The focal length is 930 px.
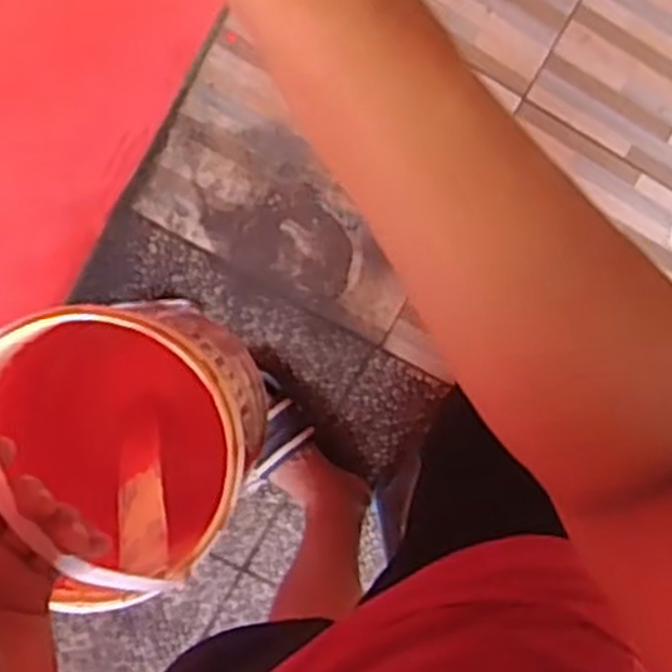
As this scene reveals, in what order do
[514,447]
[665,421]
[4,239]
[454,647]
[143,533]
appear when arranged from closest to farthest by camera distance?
[665,421], [514,447], [454,647], [143,533], [4,239]

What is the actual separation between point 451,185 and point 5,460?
0.317 meters

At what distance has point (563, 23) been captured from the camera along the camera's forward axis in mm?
1294

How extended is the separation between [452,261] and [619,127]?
44.89 inches

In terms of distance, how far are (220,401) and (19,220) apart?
44.7 centimetres

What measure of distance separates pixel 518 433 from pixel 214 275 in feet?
3.394

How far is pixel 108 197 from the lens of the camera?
4.023 feet

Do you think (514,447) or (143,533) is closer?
(514,447)

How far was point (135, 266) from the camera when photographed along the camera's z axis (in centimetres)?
134.0

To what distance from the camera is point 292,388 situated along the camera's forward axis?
4.481ft

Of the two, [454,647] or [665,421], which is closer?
[665,421]

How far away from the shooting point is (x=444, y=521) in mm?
741

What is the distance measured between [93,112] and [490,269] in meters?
0.763

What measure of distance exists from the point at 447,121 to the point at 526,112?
1.130 metres

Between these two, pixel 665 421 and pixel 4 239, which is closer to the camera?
pixel 665 421

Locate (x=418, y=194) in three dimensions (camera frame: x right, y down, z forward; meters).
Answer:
(0.024, -0.041, 0.266)

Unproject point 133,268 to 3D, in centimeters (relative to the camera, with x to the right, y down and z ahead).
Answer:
(-28.2, -9.6, 134.1)

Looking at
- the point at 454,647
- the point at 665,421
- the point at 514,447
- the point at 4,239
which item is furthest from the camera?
the point at 4,239

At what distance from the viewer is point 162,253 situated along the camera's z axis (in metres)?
1.336

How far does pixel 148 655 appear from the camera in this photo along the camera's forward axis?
4.969 ft

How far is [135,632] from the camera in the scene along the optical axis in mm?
1514

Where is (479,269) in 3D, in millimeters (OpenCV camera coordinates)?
(45, -21, 287)

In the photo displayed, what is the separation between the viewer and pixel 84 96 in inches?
35.61
